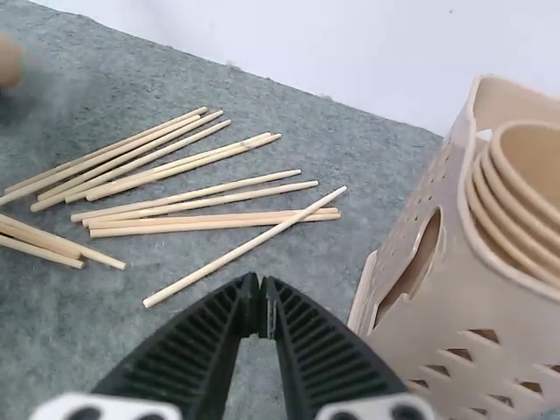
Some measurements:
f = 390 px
Of point (406, 53) and point (506, 96), the camera is closer to point (506, 96).
The extra depth of point (325, 195) over point (150, 226) is 0.059 metres.
Between point (536, 115) and point (251, 135), the object deeper in the scene is point (251, 135).
